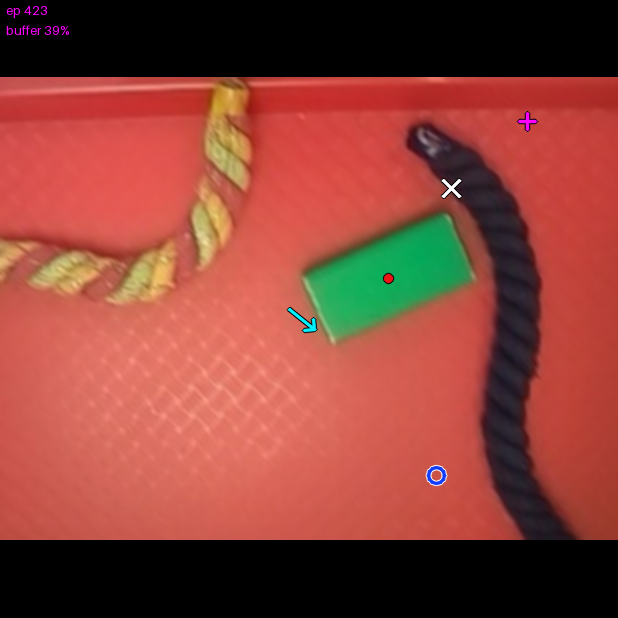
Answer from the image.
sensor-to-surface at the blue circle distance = 298 millimeters
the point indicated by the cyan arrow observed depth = 285 millimeters
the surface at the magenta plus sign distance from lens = 278 millimeters
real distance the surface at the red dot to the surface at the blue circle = 86 millimeters
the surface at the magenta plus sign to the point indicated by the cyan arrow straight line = 115 millimeters
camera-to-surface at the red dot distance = 272 millimeters
